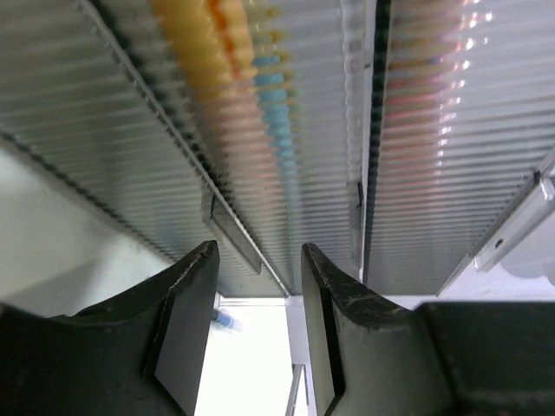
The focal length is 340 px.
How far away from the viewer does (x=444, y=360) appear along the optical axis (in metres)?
0.032

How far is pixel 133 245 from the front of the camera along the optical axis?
0.165 meters

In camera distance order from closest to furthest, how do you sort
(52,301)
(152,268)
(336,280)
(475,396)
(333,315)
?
(475,396)
(333,315)
(336,280)
(52,301)
(152,268)

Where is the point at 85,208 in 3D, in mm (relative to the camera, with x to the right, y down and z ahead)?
(-74, -1, 136)

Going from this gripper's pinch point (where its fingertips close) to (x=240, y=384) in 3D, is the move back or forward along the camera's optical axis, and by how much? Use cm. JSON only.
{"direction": "forward", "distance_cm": 15.6}

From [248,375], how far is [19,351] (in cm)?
32.0

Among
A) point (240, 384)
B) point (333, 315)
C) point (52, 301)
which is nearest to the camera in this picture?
point (333, 315)

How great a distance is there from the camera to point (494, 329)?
0.033 metres

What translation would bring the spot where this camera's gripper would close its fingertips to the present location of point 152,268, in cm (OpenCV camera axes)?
(-5.7, 1.3, 3.0)

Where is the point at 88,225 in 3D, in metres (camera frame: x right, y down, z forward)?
(-0.074, 0.006, 0.137)

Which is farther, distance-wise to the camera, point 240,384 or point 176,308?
point 240,384

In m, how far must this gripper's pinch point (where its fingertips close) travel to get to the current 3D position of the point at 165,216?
0.046

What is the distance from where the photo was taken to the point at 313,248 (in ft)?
0.434

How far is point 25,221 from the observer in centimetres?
11.0

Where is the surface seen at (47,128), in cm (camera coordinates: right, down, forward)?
(-6.9, -2.6, 10.4)

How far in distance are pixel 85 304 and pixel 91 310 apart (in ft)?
0.224

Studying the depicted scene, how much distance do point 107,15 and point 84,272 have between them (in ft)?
0.312

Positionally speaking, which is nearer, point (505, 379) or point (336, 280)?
point (505, 379)

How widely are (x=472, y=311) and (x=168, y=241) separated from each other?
15.9cm

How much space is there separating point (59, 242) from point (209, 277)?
5.6cm

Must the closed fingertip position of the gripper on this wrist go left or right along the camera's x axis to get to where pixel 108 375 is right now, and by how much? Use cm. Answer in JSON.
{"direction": "left", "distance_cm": 2.3}

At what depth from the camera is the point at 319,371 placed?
0.098m

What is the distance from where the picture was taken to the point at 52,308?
4.64 inches

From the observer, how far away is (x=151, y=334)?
0.073 meters

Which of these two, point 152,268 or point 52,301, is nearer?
point 52,301

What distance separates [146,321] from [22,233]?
0.224 feet

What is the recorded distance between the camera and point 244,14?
7.9cm
